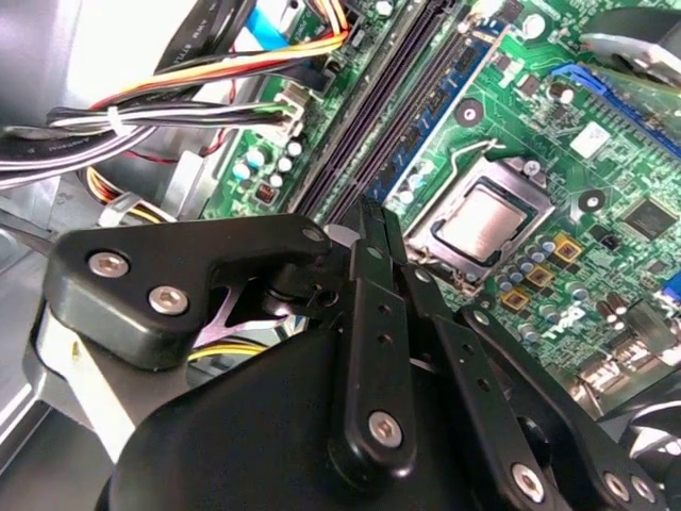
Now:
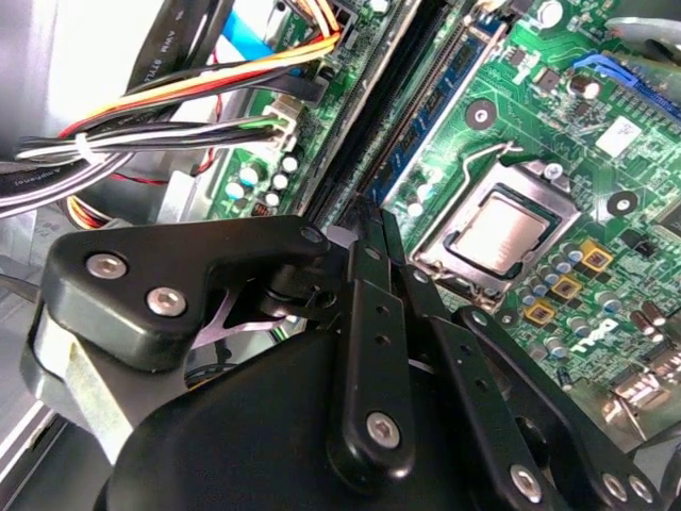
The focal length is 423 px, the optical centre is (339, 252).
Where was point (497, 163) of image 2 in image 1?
[482, 158]
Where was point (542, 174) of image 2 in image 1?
[522, 170]
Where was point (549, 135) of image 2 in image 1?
[529, 135]
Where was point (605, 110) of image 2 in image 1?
[579, 115]
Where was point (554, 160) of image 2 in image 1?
[533, 158]
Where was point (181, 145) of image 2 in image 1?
[201, 122]
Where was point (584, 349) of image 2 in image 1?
[554, 336]
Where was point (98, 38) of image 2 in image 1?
[120, 23]
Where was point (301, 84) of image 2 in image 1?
[312, 74]
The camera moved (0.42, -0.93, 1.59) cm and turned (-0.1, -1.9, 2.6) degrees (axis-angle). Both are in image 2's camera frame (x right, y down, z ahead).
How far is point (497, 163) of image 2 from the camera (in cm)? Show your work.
In image 1: (482, 158)
Lens distortion: small
Without the rotation = (482, 158) rotated by (0.1, 1.9, -2.6) degrees = (493, 149)
Shift in y = 149 − 163 = -14 px
Pixels from centre = 149 − 252 = -103 px
Depth = (focal length × move down − pixels from centre × move ahead) ÷ shift = (423 × (-0.93) − (-103) × 1.59) ÷ (-14) = (-393.39 − (-163.77)) ÷ (-14) = -229.62 ÷ (-14) = 16.4 cm
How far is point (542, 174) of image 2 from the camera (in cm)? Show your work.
In image 1: (522, 170)
Lens distortion: small
Without the rotation = (522, 170) rotated by (0.1, 1.9, -2.6) degrees = (535, 159)
Shift in y = 159 − 174 = -15 px
Pixels from centre = 159 − 252 = -93 px
Depth = (focal length × move down − pixels from centre × move ahead) ÷ shift = (423 × (-0.93) − (-93) × 1.59) ÷ (-15) = (-393.39 − (-147.87)) ÷ (-15) = -245.52 ÷ (-15) = 16.4 cm
